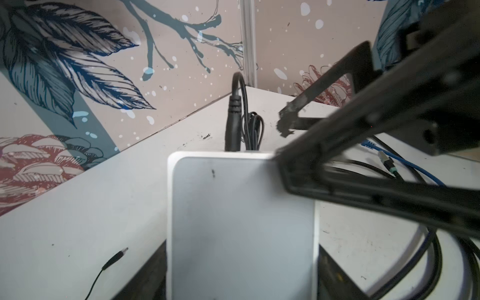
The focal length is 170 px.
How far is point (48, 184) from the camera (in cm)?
39.4
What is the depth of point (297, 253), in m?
0.075
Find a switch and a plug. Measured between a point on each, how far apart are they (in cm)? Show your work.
Switch: at (241, 207), depth ~ 7.6 cm
Plug: at (232, 124), depth ~ 8.3 cm
Gap in the image plane ~ 3.6 cm
Depth gap = 8.3 - 7.6 = 0.7 cm
Distance = sqrt(gap in the image plane**2 + depth gap**2) = sqrt(3.6**2 + 0.7**2) = 3.7 cm
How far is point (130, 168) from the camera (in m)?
0.393
